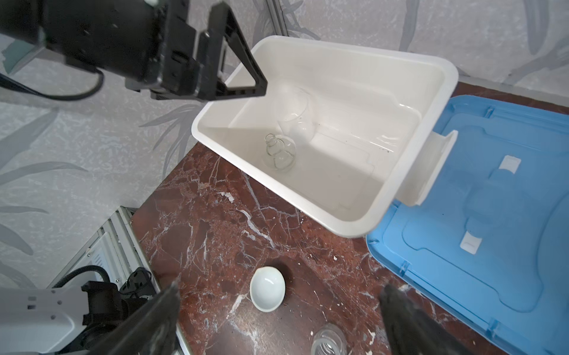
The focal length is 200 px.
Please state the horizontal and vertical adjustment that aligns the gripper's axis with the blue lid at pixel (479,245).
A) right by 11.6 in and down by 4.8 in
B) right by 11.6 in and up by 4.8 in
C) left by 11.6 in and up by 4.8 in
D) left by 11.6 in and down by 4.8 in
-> A
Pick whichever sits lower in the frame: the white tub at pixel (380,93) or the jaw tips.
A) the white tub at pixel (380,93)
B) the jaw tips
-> B
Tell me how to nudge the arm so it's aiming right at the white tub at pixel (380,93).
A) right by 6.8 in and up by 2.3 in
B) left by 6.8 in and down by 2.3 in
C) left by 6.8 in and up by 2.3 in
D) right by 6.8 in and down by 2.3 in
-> A
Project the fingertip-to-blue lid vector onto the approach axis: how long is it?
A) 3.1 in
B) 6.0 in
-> B
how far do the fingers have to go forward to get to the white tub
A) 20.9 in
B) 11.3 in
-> B
